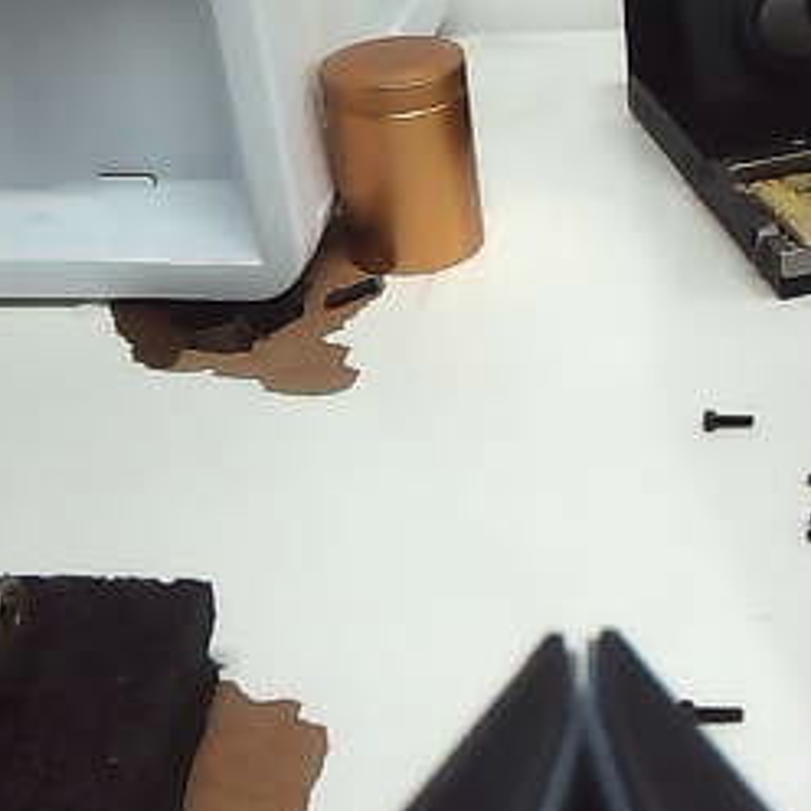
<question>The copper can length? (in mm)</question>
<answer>73 millimeters</answer>
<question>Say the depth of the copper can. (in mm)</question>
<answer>458 millimeters</answer>
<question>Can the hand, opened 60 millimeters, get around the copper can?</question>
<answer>yep</answer>
